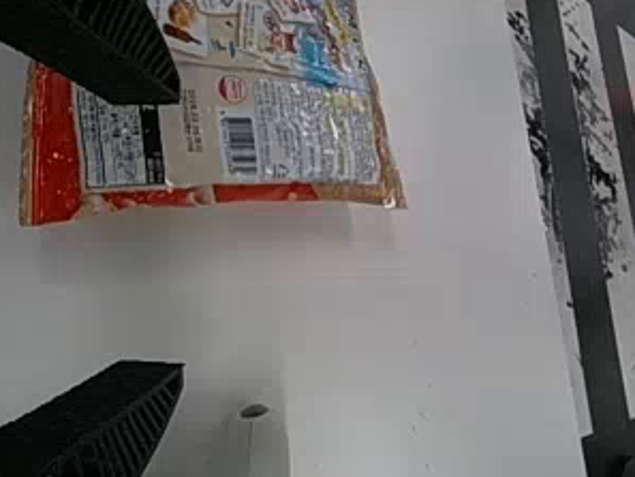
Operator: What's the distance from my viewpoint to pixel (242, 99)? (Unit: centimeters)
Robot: Depth: 25.7 centimeters.
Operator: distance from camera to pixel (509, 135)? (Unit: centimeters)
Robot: Somewhere near 48.9 centimeters.
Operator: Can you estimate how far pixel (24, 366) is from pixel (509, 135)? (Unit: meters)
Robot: That's roughly 0.466 meters.
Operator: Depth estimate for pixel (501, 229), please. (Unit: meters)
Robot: Around 0.449 meters.
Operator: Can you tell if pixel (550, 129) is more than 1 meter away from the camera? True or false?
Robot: true
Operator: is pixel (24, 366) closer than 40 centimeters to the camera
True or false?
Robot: true
